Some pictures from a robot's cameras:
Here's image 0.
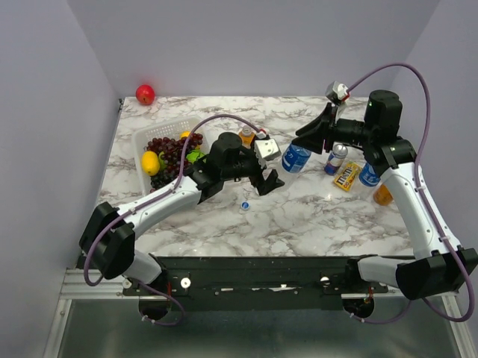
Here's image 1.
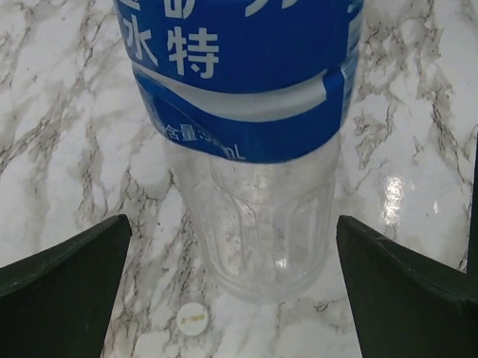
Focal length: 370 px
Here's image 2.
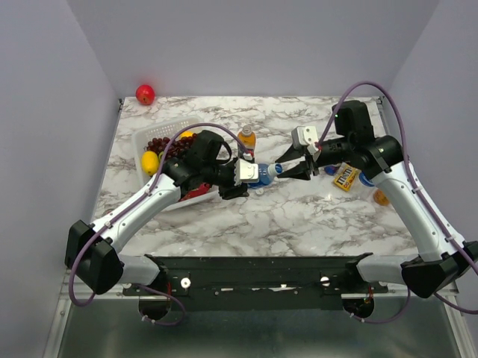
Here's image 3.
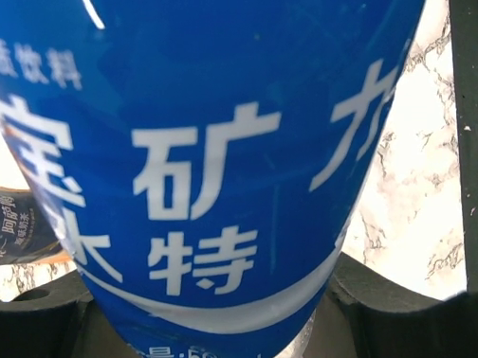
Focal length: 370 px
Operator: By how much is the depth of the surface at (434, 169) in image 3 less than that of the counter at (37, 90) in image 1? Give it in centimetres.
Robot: 14.9 cm
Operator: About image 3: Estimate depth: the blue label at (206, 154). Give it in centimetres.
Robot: 4.8 cm
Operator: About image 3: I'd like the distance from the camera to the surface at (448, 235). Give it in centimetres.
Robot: 30.0 cm
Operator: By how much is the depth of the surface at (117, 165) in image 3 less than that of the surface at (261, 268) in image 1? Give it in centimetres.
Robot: 30.6 cm
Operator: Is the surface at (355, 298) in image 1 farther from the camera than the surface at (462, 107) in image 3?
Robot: No
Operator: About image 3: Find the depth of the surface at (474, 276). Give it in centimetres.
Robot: 29.5 cm
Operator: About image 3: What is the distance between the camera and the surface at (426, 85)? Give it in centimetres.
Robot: 31.6 cm
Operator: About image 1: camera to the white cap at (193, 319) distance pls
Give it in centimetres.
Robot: 32.9 cm
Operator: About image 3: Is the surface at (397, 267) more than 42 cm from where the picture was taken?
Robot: No
